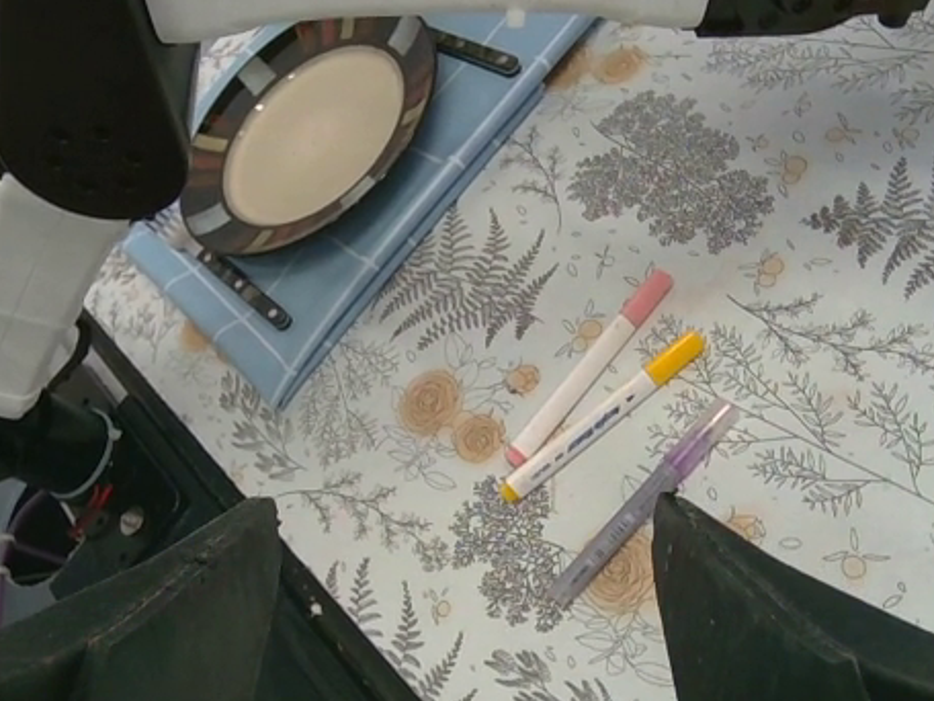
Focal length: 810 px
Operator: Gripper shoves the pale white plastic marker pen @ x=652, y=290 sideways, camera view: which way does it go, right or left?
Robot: Right
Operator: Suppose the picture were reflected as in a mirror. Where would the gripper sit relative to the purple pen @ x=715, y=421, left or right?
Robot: Right
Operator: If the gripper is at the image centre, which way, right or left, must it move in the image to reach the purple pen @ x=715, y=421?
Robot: Right
